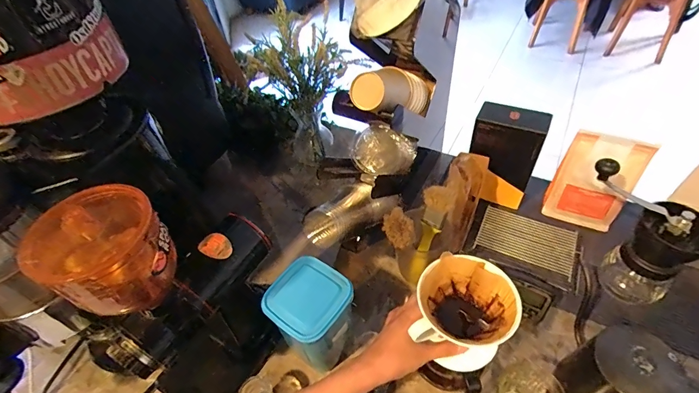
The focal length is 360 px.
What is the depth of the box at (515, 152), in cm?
69.2
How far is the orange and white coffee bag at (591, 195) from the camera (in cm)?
64.5
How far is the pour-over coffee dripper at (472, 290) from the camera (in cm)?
45.0
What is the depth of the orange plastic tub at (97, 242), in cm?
34.3
